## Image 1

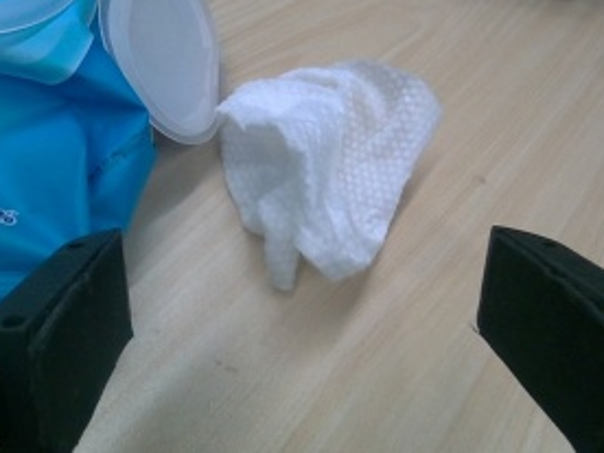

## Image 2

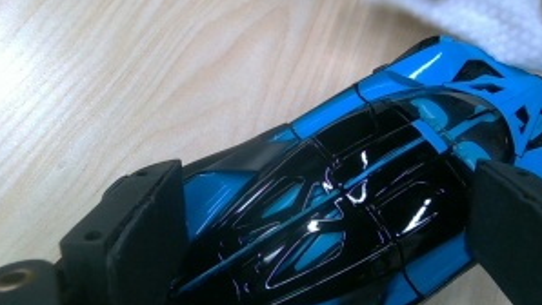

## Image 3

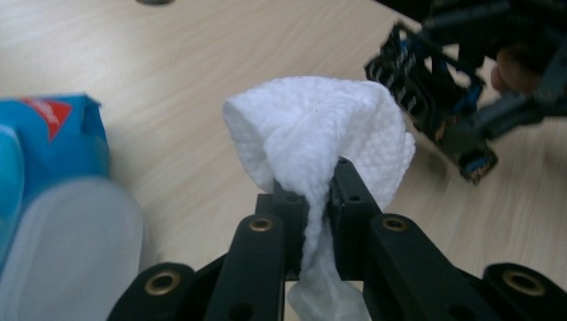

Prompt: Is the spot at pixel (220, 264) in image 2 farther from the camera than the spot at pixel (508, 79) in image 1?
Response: no

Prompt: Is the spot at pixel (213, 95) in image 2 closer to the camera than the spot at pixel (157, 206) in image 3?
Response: yes

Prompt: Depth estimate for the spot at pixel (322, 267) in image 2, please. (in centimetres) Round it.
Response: approx. 8 cm

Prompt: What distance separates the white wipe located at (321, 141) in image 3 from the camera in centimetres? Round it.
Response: approx. 9 cm

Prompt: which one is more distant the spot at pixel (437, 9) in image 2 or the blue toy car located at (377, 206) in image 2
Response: the spot at pixel (437, 9) in image 2

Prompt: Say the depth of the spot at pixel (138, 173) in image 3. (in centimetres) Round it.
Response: approx. 21 cm

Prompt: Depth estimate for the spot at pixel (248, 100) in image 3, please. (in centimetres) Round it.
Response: approx. 10 cm

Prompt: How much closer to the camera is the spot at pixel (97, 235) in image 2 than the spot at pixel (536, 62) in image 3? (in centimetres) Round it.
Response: 11 cm

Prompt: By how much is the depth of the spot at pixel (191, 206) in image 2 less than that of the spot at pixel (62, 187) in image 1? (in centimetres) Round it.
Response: 3 cm

